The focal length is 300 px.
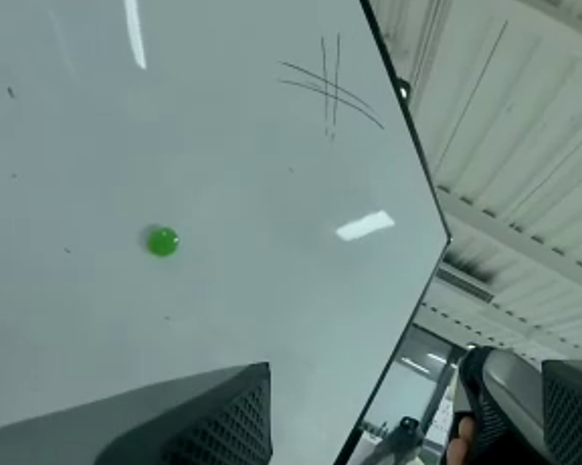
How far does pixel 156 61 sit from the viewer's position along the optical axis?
0.295 m

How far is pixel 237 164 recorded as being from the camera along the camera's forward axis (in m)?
0.377

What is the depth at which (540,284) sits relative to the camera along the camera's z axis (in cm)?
234.3

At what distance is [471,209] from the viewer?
2414 mm

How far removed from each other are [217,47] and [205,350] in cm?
35.3

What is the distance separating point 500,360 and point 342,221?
40.0 centimetres

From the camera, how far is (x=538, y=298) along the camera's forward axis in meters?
2.562

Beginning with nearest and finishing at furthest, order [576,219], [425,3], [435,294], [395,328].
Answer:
1. [395,328]
2. [425,3]
3. [576,219]
4. [435,294]

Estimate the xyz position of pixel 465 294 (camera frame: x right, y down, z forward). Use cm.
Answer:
(205.9, 79.9, 325.0)

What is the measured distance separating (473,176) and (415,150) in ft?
6.243

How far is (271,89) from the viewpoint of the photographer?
0.380 metres

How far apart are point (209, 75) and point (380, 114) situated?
314mm

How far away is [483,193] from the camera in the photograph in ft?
7.027

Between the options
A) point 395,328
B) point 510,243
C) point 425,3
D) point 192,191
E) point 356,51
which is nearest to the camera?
point 192,191

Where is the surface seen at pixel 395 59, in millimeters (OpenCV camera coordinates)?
(605, -1148, 1753)

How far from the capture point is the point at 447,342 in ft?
13.341

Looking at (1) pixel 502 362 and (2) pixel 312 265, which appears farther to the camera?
(2) pixel 312 265

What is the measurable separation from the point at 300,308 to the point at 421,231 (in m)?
0.381

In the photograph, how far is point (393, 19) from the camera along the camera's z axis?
5.016 ft

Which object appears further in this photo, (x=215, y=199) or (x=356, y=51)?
(x=356, y=51)

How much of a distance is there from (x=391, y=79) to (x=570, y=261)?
2.785m

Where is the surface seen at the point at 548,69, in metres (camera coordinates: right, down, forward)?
(1.266, -0.889, 1.069)

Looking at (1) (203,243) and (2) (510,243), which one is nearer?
(1) (203,243)
